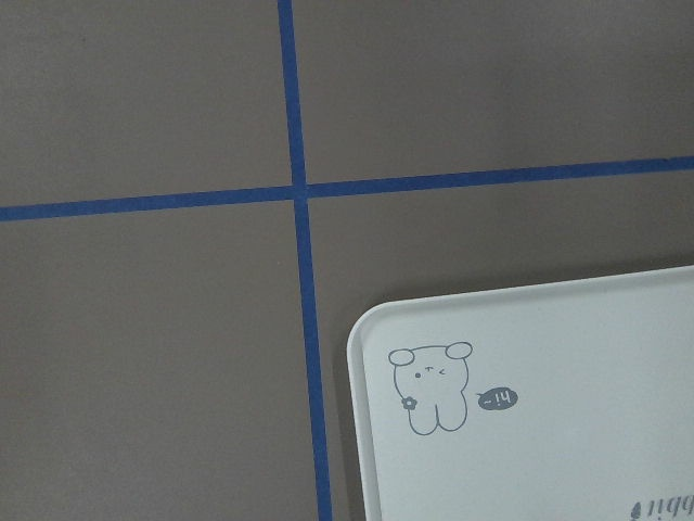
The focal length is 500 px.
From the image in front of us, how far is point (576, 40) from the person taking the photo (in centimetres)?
36.3

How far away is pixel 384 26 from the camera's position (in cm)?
36.0

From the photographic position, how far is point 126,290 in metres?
0.357

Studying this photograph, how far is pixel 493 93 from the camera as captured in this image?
36.2 cm

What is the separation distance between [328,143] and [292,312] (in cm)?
12.2

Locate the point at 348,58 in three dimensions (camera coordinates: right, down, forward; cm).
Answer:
(0.1, -14.7, 36.0)

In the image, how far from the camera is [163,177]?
35.7 cm

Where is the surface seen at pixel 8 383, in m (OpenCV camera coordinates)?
(-0.240, 0.085, 0.355)

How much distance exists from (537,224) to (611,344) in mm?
100

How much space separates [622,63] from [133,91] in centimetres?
35.2

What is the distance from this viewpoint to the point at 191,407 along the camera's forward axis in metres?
0.358

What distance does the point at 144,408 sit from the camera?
0.357 m

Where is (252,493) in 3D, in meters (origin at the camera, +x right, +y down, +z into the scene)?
(-0.068, 0.163, 0.358)

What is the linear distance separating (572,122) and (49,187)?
0.376 m

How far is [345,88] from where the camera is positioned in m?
0.360

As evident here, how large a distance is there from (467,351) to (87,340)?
0.884ft

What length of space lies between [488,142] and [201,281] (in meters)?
0.228

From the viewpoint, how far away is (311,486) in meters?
0.358
